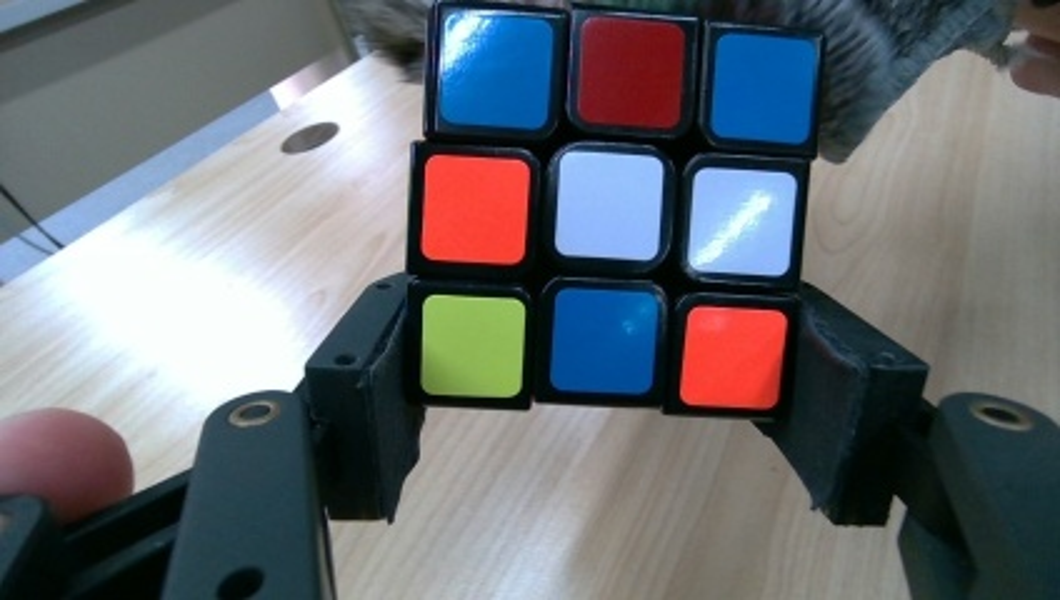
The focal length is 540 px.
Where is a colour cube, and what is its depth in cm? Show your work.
Pixel: (616, 153)
Edge pixels: (411, 198), (800, 228)
Size in the image = √((800 − 411)² + (228 − 198)²) = 390 px
Physical size ≈ 5.9 cm
Depth = focal length × physical size / size in the image = 540 × 5.9 / 390 = 8.2 cm
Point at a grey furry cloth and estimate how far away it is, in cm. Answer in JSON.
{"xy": [888, 36], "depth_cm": 10.6}
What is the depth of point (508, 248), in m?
0.08
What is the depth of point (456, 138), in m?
0.08
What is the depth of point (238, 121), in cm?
155.2
